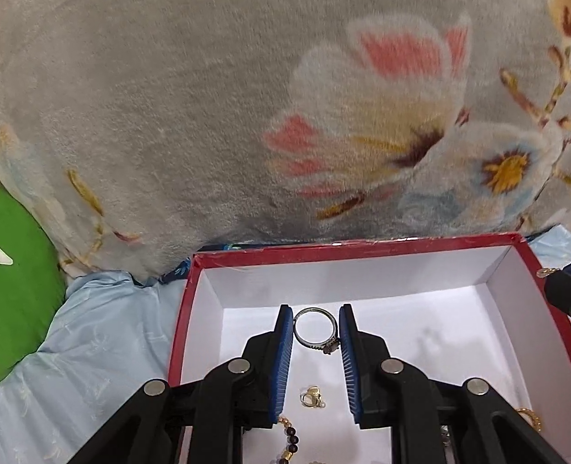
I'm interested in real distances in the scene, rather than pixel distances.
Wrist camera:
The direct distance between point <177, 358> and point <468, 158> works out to 12.5 inches.
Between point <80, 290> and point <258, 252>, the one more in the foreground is point <258, 252>.
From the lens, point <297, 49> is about 6.8 inches away.
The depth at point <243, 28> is 6.3 inches.
